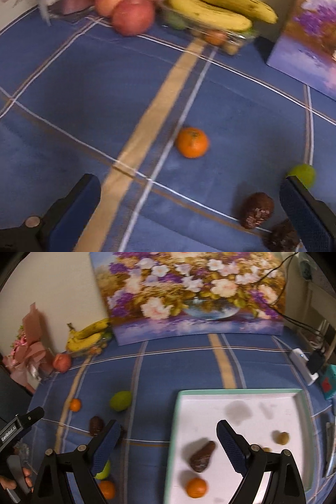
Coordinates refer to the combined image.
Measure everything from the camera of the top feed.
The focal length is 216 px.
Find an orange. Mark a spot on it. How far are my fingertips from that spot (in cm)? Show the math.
Where the fingertips would meet: at (187, 168), depth ≈ 13.1 cm
Orange: at (192, 142), depth ≈ 23.7 cm
Ahead = object depth - fingertip depth = 23.7 - 13.1 = 10.6 cm
Right of the fingertips ≈ 0.5 cm
Down from the fingertips ≈ -0.2 cm
Total distance = sqrt(ahead^2 + right^2 + down^2) = sqrt(10.6^2 + 0.5^2 + (-0.2)^2) = 10.6 cm
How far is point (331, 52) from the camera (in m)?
0.33
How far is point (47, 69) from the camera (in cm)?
28.3
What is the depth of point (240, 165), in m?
0.26
